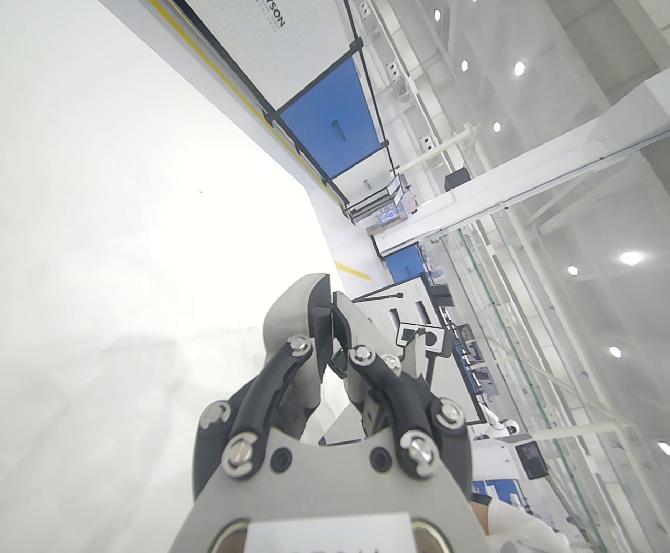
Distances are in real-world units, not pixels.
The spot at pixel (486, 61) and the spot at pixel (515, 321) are four hundred one centimetres apart.
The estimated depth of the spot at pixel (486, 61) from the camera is three hundred forty-one centimetres.
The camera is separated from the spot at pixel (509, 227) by three hundred sixty-nine centimetres.
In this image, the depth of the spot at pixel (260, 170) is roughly forty-seven centimetres.
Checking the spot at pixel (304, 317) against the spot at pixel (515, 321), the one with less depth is the spot at pixel (304, 317).
